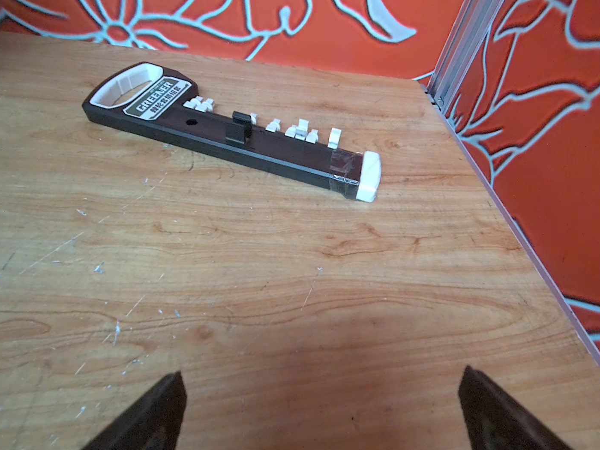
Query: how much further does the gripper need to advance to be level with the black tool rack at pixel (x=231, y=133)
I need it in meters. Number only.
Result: 0.195
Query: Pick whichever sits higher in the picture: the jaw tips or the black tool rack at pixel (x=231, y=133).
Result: the black tool rack at pixel (x=231, y=133)
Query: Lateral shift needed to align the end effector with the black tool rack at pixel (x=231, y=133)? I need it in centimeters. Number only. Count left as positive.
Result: +8.2
